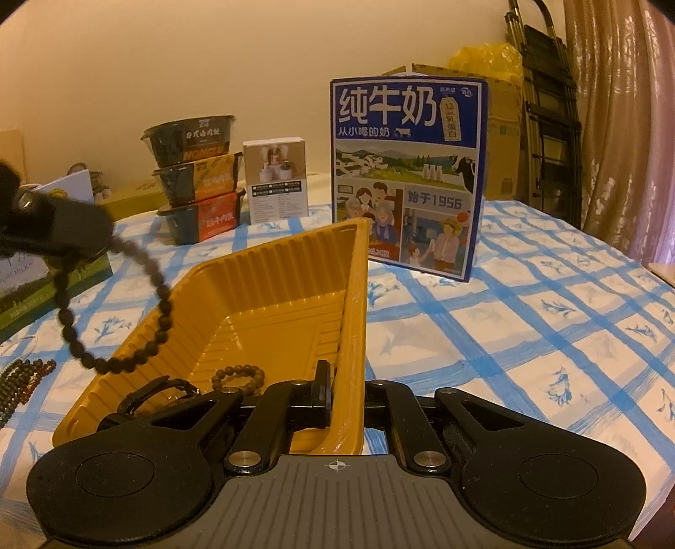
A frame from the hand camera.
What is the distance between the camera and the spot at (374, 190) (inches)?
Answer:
17.1
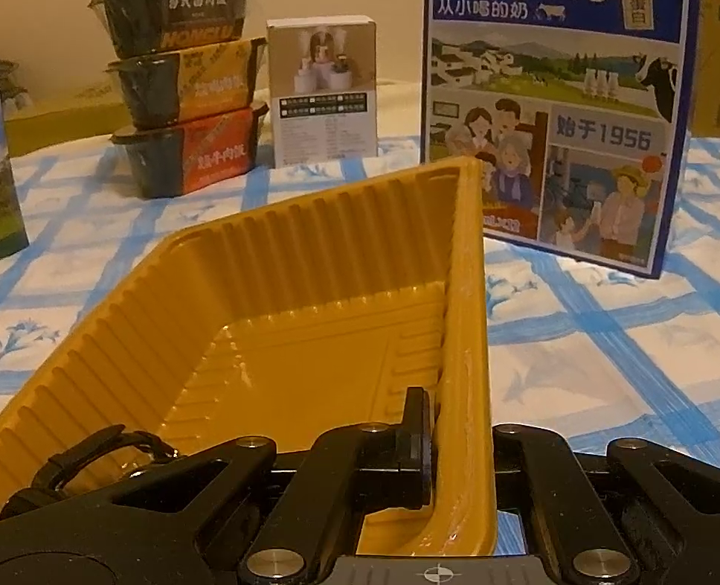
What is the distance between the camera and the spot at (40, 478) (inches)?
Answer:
6.8
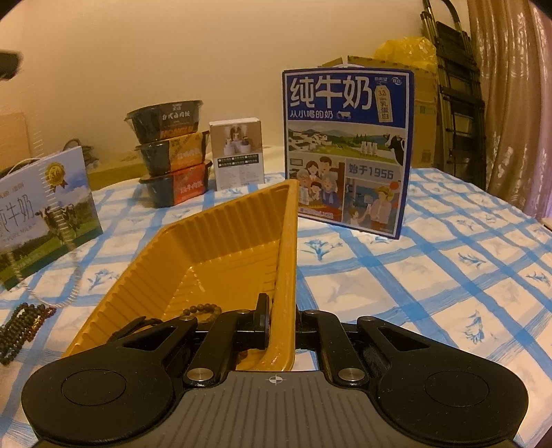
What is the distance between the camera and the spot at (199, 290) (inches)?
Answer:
10.6
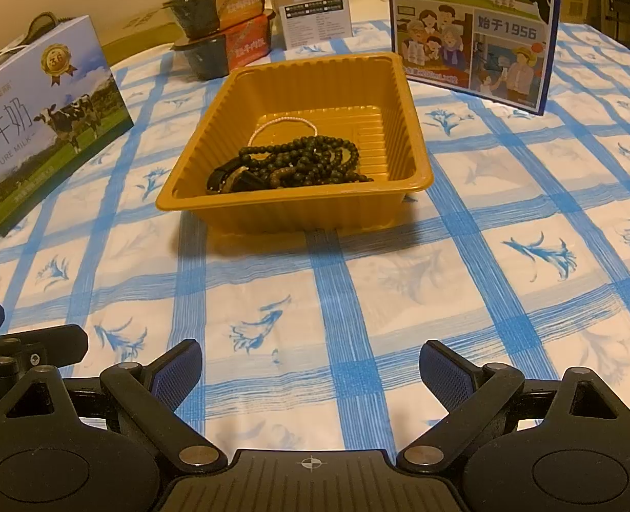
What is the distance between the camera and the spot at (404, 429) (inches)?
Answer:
8.0
